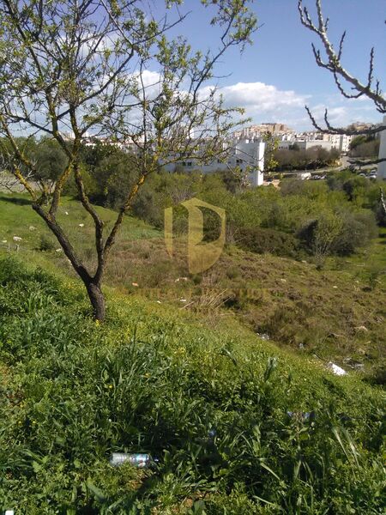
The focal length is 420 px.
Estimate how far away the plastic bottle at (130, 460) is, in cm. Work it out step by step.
Edge pixels: (109, 459), (151, 460)
Physical size ≈ 24.8 cm
Size in the image = sqrt((151 - 109)^2 + (460 - 459)^2) = 42 px
Distance = focal length * physical size / size in the image = 420 * 24.8 / 42 = 248.0 cm
